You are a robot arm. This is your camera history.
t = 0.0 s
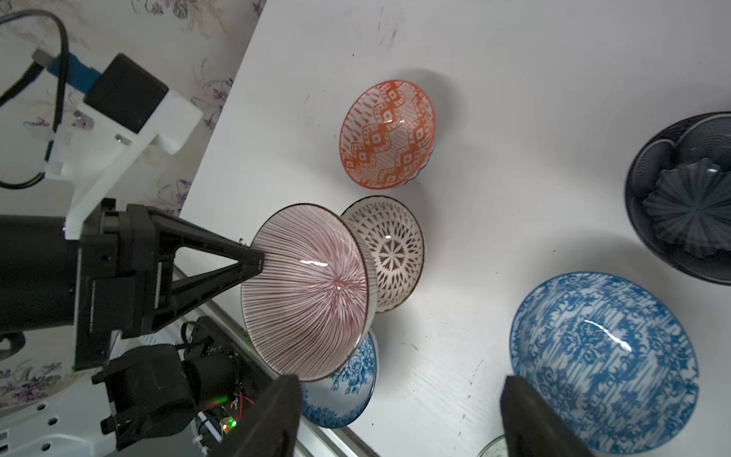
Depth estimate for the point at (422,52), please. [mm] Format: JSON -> {"answer_mm": 385}
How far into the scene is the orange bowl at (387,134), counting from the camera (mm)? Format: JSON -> {"answer_mm": 379}
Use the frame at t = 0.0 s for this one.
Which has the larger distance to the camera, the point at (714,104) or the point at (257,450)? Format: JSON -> {"answer": "point at (714,104)"}
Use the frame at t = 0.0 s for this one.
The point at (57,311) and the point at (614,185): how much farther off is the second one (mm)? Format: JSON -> {"answer_mm": 95}
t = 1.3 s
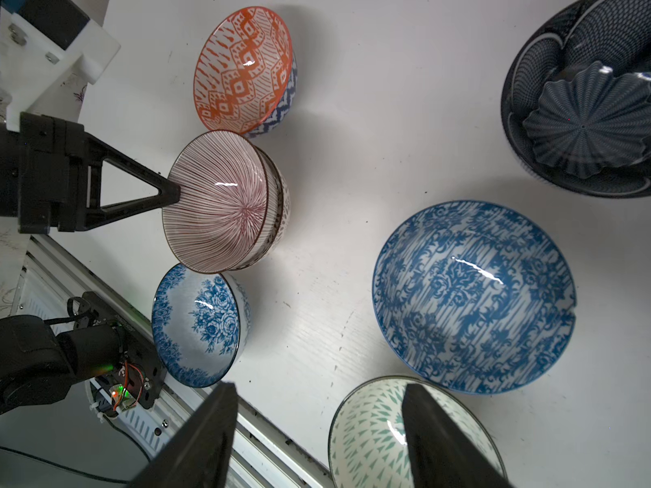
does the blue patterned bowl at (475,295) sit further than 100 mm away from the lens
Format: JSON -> {"answer": true}
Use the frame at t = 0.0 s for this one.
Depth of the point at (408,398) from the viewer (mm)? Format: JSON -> {"answer_mm": 337}
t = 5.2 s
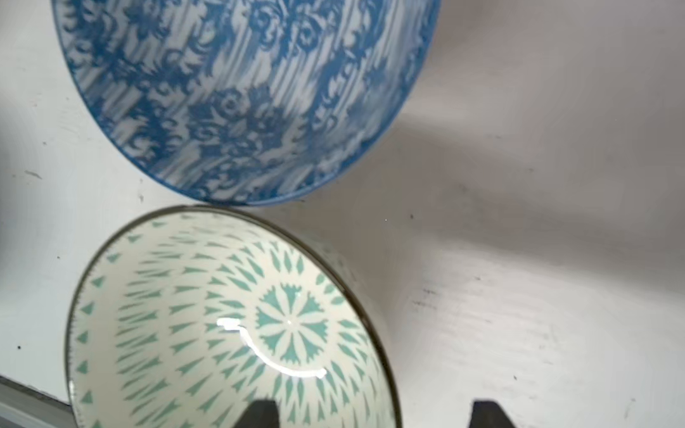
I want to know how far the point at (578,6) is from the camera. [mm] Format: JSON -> {"answer_mm": 134}
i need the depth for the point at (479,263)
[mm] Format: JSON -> {"answer_mm": 162}
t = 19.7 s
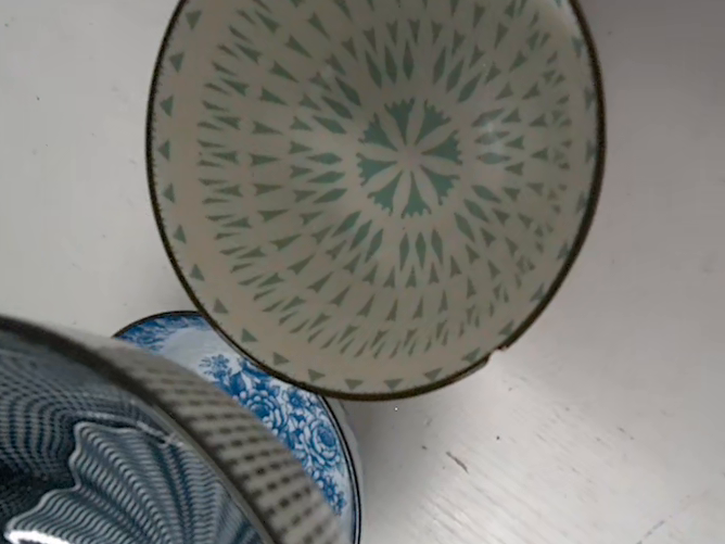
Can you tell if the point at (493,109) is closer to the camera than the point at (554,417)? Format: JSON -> {"answer": true}
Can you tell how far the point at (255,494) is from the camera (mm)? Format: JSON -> {"answer_mm": 77}
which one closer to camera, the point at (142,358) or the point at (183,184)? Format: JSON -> {"answer": "point at (142,358)"}
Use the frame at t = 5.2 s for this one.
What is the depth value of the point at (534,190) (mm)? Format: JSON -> {"answer_mm": 150}
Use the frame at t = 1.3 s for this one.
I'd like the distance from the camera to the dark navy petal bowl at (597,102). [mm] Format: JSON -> {"answer_mm": 197}
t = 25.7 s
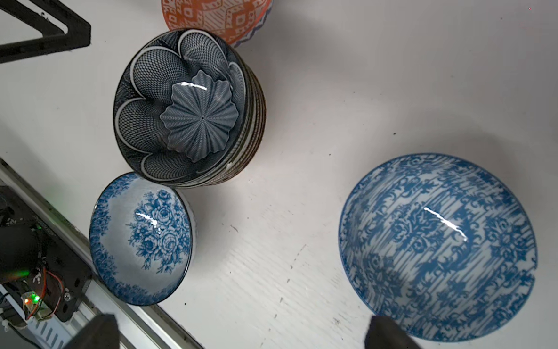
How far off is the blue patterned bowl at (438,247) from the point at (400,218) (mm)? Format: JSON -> {"answer_mm": 33}
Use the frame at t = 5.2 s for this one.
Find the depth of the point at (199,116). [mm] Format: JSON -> {"answer_mm": 152}
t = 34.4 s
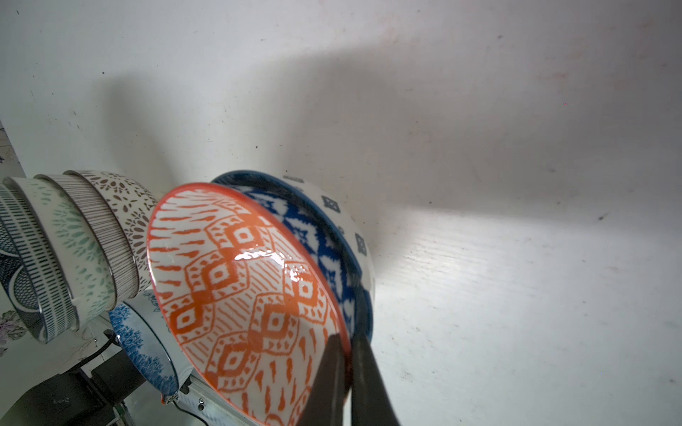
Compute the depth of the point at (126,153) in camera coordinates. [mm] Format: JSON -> {"answer_mm": 251}
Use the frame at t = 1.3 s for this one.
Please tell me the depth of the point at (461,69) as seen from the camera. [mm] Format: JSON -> {"answer_mm": 242}
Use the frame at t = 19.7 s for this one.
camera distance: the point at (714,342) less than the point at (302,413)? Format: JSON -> {"answer": true}
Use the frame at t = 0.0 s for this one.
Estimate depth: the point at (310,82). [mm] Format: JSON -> {"answer_mm": 475}
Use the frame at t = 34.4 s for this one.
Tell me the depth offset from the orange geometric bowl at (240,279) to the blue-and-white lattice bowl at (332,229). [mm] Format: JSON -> {"answer_mm": -64}
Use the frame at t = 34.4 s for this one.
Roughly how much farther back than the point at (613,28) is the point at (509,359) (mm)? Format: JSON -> {"answer_mm": 55}
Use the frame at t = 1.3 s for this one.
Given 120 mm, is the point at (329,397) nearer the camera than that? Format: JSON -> {"answer": false}
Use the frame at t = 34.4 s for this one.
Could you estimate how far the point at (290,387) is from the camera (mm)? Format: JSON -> {"answer_mm": 127}
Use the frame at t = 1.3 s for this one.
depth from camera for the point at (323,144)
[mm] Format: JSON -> {"answer_mm": 284}
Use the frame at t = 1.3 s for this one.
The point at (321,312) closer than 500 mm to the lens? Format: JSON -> {"answer": true}
